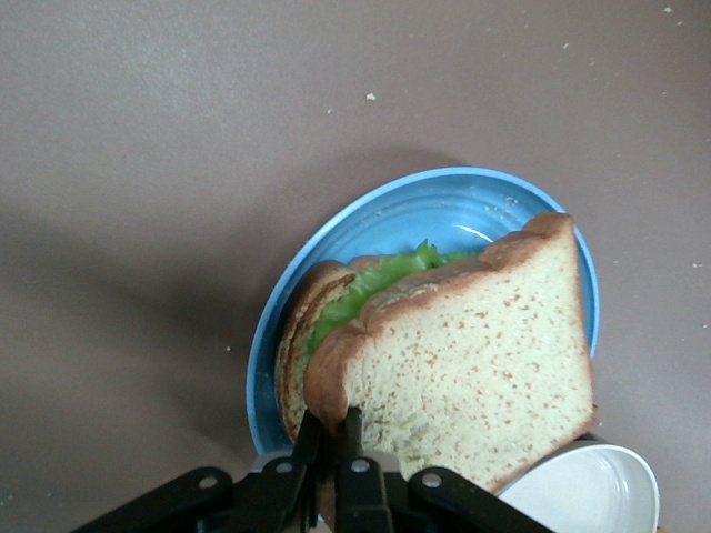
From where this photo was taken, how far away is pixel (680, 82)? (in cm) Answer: About 26.1 cm
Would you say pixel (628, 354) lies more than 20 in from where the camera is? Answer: No
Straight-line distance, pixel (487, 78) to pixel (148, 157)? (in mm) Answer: About 163 mm
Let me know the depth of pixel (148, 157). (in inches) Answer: About 6.7 in
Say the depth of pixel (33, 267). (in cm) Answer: About 16.6 cm
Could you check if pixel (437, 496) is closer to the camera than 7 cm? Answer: No
